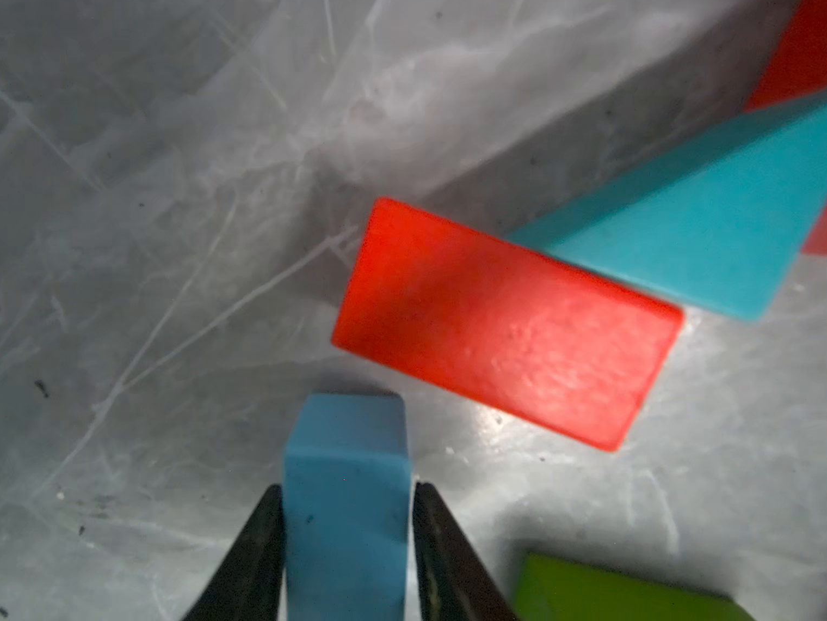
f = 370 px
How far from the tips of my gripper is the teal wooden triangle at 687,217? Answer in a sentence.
Measured from the fingertips, the teal wooden triangle at 687,217 is 3.6 inches away.

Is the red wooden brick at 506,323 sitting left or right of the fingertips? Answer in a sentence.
Relative to the end effector, the red wooden brick at 506,323 falls on the right.

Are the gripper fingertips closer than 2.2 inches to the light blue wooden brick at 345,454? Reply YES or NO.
YES.

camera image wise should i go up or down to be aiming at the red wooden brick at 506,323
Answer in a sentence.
Pointing the TCP at the red wooden brick at 506,323 means moving it in the image up.

